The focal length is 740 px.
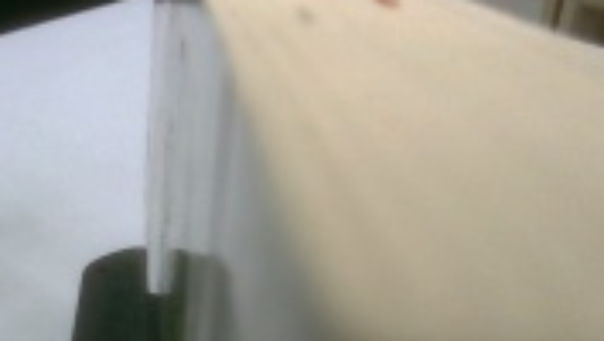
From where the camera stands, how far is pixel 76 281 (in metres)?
0.254

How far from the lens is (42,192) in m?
0.307

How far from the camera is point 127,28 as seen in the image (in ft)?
1.631

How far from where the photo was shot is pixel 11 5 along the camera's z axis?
1167 mm

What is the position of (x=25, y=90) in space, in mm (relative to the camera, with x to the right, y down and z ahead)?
(-155, -47, 405)

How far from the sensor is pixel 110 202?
0.989 ft

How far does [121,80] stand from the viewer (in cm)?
42.0

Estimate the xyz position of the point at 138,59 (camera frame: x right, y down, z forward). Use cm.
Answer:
(-9.9, -6.7, 44.8)

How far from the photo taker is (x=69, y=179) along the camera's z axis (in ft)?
1.049

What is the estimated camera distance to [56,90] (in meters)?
0.406

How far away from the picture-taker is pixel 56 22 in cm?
50.7
